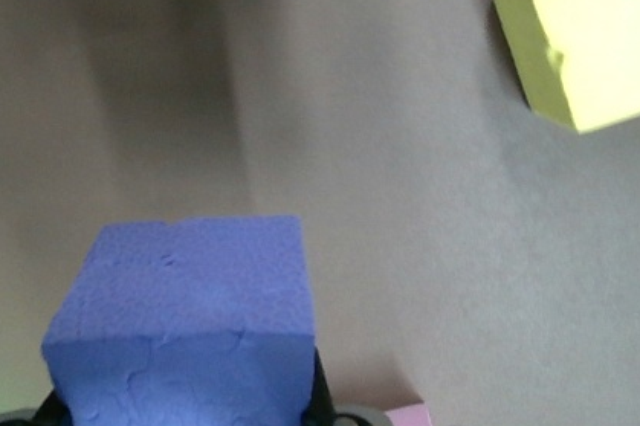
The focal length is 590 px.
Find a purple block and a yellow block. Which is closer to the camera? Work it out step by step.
Purple block: pixel (181, 338), depth ≈ 11.1 cm
Yellow block: pixel (611, 32), depth ≈ 20.8 cm
Comparison: 11.1 < 20.8
Answer: purple block
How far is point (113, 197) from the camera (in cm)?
32.1
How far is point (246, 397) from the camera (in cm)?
11.3
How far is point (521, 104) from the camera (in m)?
0.275
